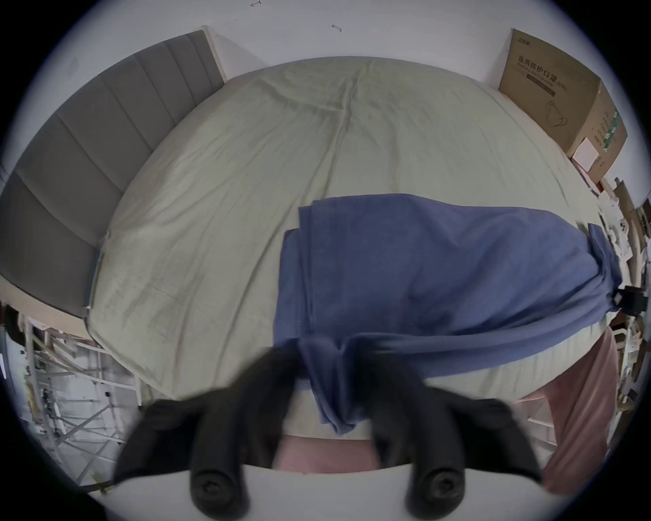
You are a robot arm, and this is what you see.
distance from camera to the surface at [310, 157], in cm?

21.1 cm

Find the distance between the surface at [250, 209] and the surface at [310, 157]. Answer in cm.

9.6 cm

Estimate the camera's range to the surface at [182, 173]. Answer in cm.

24.3 cm

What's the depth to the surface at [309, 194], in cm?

18.4 cm

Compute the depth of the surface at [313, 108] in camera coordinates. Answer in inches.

10.7 in

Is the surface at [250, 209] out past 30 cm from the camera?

no

